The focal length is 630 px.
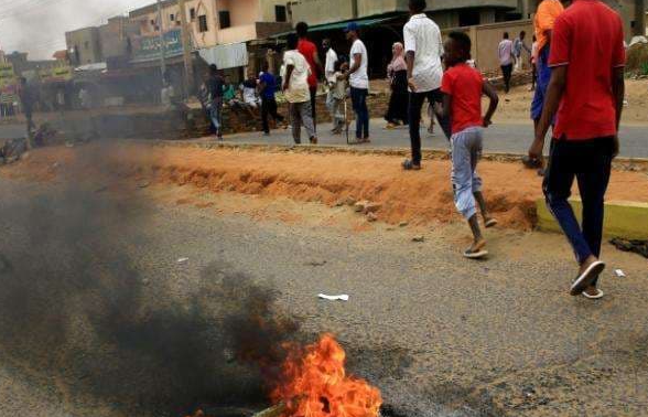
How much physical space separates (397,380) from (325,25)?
1312 inches

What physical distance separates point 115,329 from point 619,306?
323 cm

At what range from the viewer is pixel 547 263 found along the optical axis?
185 inches

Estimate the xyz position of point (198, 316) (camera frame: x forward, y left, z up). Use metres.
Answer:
(4.33, 0.85, -0.73)

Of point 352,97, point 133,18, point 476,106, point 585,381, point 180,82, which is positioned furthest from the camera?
point 133,18

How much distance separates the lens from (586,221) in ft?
12.7

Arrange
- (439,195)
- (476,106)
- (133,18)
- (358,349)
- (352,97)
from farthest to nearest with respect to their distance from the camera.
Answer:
(133,18) > (352,97) > (439,195) > (476,106) > (358,349)

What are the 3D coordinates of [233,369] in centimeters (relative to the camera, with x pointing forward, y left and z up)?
(348, 49, -88)

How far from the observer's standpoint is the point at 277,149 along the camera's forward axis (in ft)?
34.4

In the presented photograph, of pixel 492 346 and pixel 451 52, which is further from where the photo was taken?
pixel 451 52

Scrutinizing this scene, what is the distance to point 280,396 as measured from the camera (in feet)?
10.1

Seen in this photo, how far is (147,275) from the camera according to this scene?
546 cm

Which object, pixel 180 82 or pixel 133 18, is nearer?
pixel 180 82

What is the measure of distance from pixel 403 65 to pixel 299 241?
596 centimetres

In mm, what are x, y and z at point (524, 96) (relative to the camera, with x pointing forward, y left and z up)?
(19580, -6316, 3531)

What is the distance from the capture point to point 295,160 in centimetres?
920

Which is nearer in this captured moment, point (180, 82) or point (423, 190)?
point (423, 190)

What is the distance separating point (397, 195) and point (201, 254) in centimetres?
214

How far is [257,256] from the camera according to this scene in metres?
5.80

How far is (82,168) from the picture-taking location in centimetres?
1203

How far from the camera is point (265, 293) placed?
471cm

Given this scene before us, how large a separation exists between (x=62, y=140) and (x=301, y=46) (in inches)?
297

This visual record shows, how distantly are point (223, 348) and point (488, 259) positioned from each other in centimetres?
227
